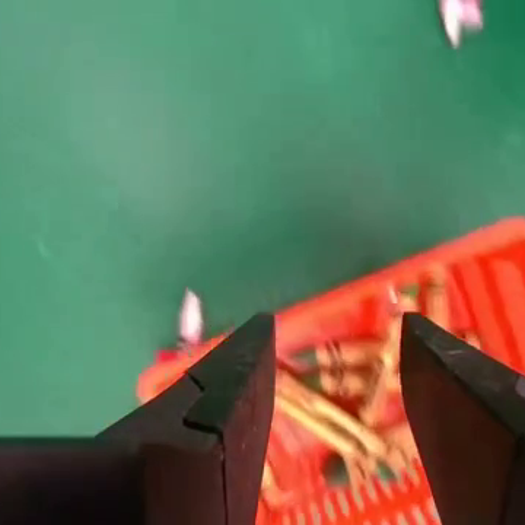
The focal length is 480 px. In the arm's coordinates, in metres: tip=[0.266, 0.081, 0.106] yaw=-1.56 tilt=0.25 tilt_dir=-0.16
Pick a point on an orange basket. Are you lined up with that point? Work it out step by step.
Orange basket: pixel (503, 301)
Going straight down, the gripper lands at: (312, 273)
Error right in the image ≈ 0.078 m
Error up in the image ≈ -0.008 m
Image right, in the arm's axes = (cos(yaw), sin(yaw)) = (cos(-1.56), sin(-1.56)) = (0.011, -1.000)
Image up, in the arm's axes = (-sin(yaw), cos(yaw)) = (1.000, 0.011)
Move = error right · image right + error up · image up = 0.078 · (0.011, -1.000) + (-0.008) · (1.000, 0.011) = (-0.007, -0.078) m
Goal = tip + move = (0.266, 0.081) + (-0.007, -0.078) = (0.259, 0.003) m
Length of the move = √((-0.007)² + (-0.078)²) = 0.078 m
Lined up (within 0.02 m)? 0.078 ≥ 0.02, so no
